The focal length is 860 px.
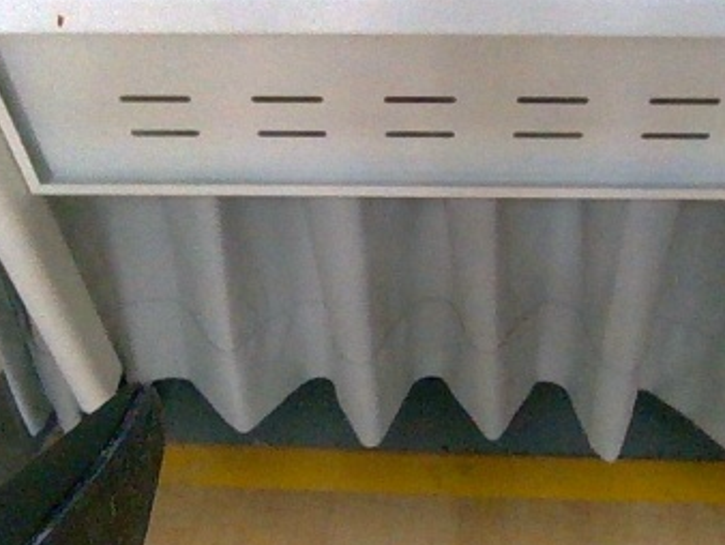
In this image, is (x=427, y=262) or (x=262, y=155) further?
(x=427, y=262)

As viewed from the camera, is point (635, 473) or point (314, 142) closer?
point (314, 142)

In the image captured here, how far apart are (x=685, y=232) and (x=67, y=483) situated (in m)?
0.696

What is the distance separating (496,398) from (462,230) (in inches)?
7.24

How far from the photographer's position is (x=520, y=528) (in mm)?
788

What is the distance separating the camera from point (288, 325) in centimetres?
80.3

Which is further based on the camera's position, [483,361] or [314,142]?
[483,361]

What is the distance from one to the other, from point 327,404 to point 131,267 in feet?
0.809

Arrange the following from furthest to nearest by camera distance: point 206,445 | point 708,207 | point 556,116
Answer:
point 206,445
point 708,207
point 556,116

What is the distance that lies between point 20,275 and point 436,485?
16.93 inches

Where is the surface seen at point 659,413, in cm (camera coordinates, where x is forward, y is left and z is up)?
(86.6, -30.3, -14.3)

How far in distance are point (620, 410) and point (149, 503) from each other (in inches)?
28.53

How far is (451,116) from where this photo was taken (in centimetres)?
57.6

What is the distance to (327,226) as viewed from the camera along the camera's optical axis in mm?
688

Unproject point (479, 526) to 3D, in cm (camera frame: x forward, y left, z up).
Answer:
(79.3, -10.8, -23.1)

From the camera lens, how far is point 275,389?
826 millimetres

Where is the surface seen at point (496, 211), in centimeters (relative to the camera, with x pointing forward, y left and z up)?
(66.2, -10.5, 4.8)

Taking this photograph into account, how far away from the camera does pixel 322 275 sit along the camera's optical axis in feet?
2.391

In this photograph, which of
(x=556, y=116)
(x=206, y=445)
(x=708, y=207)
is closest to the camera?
(x=556, y=116)

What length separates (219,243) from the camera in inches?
27.99

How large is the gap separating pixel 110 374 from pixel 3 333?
4.01 inches

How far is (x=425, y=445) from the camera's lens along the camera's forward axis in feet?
2.844

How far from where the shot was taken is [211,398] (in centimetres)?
81.5
